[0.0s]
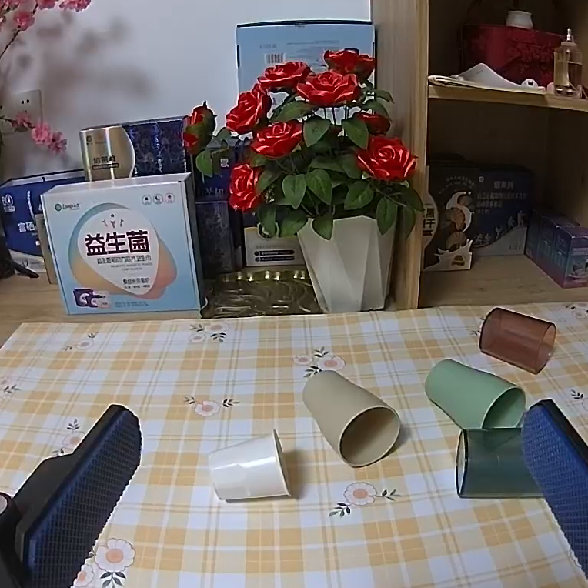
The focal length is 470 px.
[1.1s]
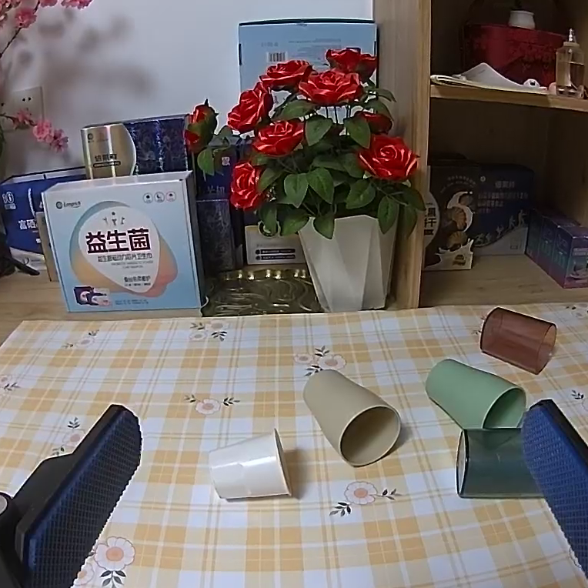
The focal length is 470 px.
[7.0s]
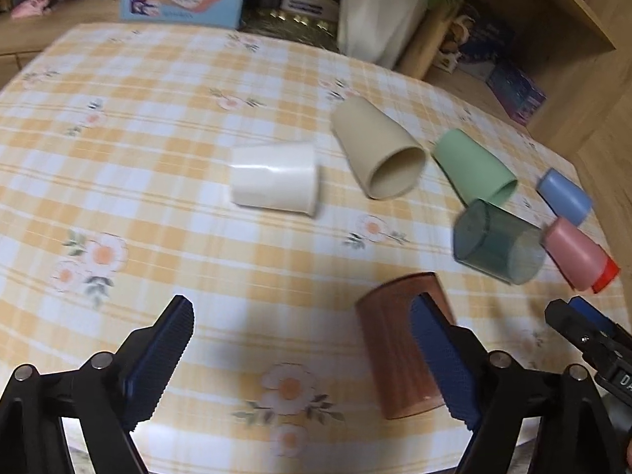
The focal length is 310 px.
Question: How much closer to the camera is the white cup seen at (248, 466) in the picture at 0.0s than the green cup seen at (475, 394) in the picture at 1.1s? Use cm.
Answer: 7.6 cm.

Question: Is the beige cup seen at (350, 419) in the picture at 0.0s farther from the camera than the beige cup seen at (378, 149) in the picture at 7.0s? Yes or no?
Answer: Yes.

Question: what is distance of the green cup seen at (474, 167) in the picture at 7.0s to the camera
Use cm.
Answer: Around 31.8 cm.

